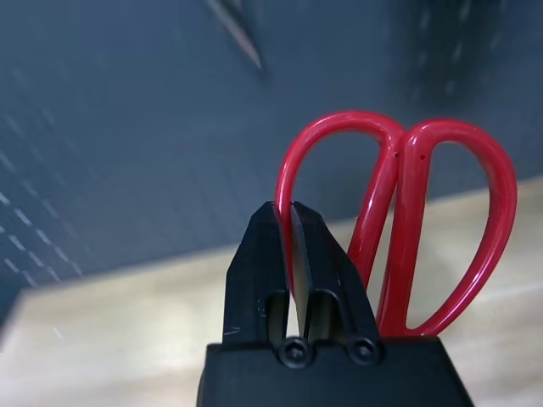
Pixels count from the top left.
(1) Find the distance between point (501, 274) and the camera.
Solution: I'd say 23.5 centimeters.
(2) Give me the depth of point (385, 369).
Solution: I'd estimate 6.1 centimeters.
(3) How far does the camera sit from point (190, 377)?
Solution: It's roughly 23.1 centimeters from the lens.
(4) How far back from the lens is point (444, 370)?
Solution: Looks like 6.1 centimeters.
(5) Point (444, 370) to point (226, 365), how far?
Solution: That's roughly 4.0 centimeters.
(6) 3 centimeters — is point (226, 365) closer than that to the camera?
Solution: no
